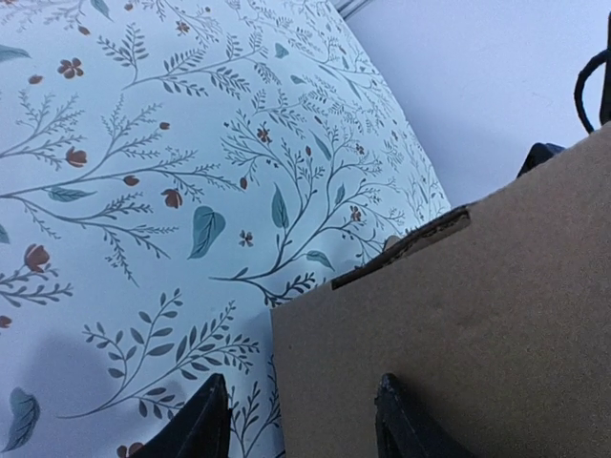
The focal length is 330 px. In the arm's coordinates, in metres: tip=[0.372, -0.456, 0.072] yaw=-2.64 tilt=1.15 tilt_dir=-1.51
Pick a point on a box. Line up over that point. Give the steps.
Box: pixel (484, 309)
Where the gripper would land: (202, 389)
Offset right in the image ≈ 0.010 m
Offset up in the image ≈ 0.016 m
Image right, in the arm's axes = (cos(yaw), sin(yaw)) = (cos(-2.64), sin(-2.64)) = (-0.877, -0.481)
Image up, in the arm's axes = (-sin(yaw), cos(yaw)) = (0.481, -0.877)
Move = offset right × image right + offset up × image up = 0.010 × (-0.877, -0.481) + 0.016 × (0.481, -0.877) = (-0.001, -0.019) m
Goal = tip + move = (0.372, -0.456) + (-0.001, -0.019) = (0.371, -0.475) m
Distance to move = √((-0.001)² + (-0.019)²) = 0.019 m
Lined up to begin with (within 0.02 m)? 0.019 < 0.02, so yes
